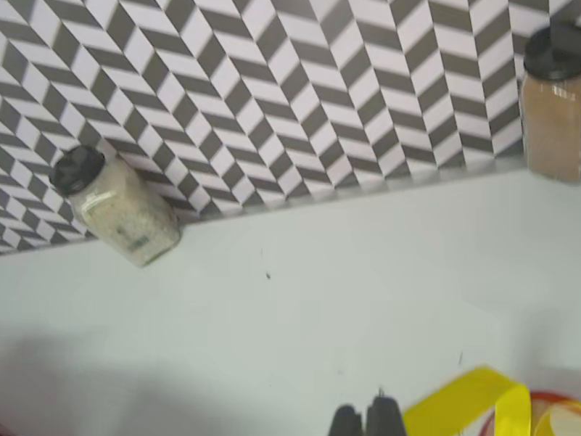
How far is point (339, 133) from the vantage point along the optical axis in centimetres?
40.2

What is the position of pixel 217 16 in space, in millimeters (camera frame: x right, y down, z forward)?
(-50, -134, 333)

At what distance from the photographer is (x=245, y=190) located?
0.473m

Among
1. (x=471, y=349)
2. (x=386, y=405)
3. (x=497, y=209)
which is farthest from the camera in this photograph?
(x=497, y=209)

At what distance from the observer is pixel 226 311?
42.9cm

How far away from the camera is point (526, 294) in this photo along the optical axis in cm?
33.6

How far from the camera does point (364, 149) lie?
0.412 meters

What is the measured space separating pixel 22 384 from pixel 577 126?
49.4cm

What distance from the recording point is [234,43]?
349mm

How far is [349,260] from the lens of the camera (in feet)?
1.342

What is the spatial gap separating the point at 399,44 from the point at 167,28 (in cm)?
16.8

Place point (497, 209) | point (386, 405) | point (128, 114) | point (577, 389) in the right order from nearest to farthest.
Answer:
1. point (386, 405)
2. point (577, 389)
3. point (497, 209)
4. point (128, 114)

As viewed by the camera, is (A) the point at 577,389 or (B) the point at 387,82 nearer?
(A) the point at 577,389

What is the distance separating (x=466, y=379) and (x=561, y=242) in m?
0.116

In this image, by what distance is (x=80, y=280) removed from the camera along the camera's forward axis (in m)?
0.518

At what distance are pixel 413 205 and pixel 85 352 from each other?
0.314 m

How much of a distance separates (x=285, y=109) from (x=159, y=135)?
0.396ft

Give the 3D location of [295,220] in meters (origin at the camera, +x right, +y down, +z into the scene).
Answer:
(0.007, 0.000, 0.450)

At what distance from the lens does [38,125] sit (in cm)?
44.6

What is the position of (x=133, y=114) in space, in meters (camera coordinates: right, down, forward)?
(-0.132, -0.084, 0.420)

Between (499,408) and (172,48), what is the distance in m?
0.312

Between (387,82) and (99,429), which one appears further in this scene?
(99,429)
